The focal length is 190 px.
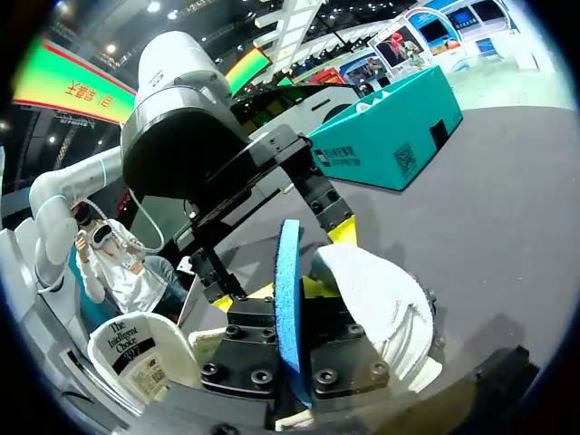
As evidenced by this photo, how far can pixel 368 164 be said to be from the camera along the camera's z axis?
31.1 centimetres

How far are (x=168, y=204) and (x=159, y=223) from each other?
308 mm

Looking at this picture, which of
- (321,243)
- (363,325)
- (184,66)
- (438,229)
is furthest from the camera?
(321,243)

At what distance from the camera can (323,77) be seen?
5115 millimetres

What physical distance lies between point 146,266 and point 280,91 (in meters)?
2.494

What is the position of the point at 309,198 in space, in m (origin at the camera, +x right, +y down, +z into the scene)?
(0.010, -0.007, 0.125)

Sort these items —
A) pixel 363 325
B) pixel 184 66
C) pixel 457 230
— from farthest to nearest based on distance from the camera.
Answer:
pixel 457 230, pixel 184 66, pixel 363 325

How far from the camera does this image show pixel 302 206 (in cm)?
52.9

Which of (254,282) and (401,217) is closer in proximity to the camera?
(401,217)

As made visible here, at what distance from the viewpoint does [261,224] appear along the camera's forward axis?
655 millimetres

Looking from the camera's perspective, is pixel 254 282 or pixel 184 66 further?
pixel 254 282

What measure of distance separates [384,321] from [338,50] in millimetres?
8724

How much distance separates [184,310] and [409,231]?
0.621m

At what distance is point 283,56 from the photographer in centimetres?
544.8

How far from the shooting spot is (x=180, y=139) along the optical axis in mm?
81

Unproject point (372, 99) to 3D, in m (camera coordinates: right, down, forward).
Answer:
(0.252, -0.352, 0.508)

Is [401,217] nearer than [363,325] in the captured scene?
No

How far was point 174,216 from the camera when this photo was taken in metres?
2.263

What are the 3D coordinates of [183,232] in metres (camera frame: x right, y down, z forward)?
(-0.095, 0.020, 0.145)

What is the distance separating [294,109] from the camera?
2347mm

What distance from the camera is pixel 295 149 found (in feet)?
0.384

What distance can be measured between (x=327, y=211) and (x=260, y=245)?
0.403 meters

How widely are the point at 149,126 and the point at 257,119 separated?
2.568 m
